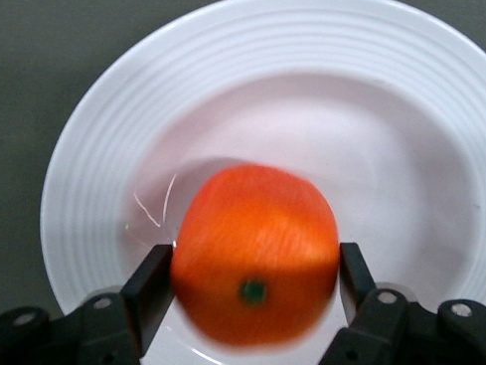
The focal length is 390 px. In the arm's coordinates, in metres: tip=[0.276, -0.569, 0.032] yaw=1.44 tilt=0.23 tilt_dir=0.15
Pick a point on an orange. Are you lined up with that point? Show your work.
Orange: pixel (253, 266)
Going straight down, the gripper lands at: (257, 276)
Gap right in the image ≈ -0.001 m
Gap up in the image ≈ 0.027 m
Image right, in the arm's axes = (cos(yaw), sin(yaw)) = (cos(1.44), sin(1.44)) = (0.130, 0.991)
Image up, in the arm's axes = (-sin(yaw), cos(yaw)) = (-0.991, 0.130)
Move = gap right · image right + gap up · image up = -0.001 · (0.130, 0.991) + 0.027 · (-0.991, 0.130) = (-0.027, 0.003) m
Target = tip + move = (0.276, -0.569) + (-0.027, 0.003) = (0.249, -0.566) m
Distance to move = √((-0.027)² + 0.003²) = 0.027 m
Lined up (within 0.02 m)? 0.027 ≥ 0.02, so no
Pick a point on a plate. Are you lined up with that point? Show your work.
Plate: pixel (457, 95)
Going straight down, the gripper lands at: (257, 276)
Gap right in the image ≈ 0.083 m
Gap up in the image ≈ 0.074 m
Image right, in the arm's axes = (cos(yaw), sin(yaw)) = (cos(1.44), sin(1.44)) = (0.130, 0.991)
Image up, in the arm's axes = (-sin(yaw), cos(yaw)) = (-0.991, 0.130)
Move = gap right · image right + gap up · image up = 0.083 · (0.130, 0.991) + 0.074 · (-0.991, 0.130) = (-0.063, 0.092) m
Target = tip + move = (0.276, -0.569) + (-0.063, 0.092) = (0.213, -0.477) m
Distance to move = √((-0.063)² + 0.092²) = 0.112 m
Lined up (within 0.02 m)? 0.112 ≥ 0.02, so no
